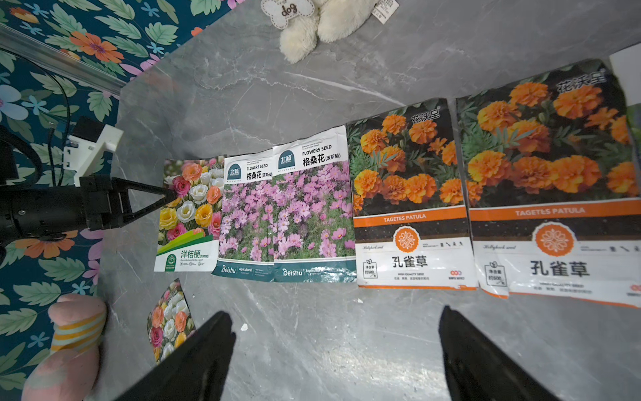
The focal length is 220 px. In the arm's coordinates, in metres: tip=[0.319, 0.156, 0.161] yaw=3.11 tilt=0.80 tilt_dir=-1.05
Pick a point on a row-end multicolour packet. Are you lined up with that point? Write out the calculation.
Row-end multicolour packet: pixel (189, 216)
Going straight down, the gripper lands at: (401, 279)
Gap right in the picture ≈ -0.355 m
Gap up in the picture ≈ 0.074 m
Picture right, in the arm's axes = (cos(yaw), sin(yaw)) = (cos(3.11), sin(3.11)) = (-1.000, 0.032)
Picture up, in the arm's axes = (-sin(yaw), cos(yaw)) = (-0.032, -1.000)
Move = gap right × picture right + gap up × picture up = -0.355 × (-1.000, 0.032) + 0.074 × (-0.032, -1.000) = (0.353, -0.085) m
Goal = tip + move = (0.319, 0.156) + (0.353, -0.085) = (0.672, 0.071) m
Distance to move = √(0.353² + (-0.085)²) = 0.363 m
Lined up (within 0.02 m)? 0.363 ≥ 0.02, so no
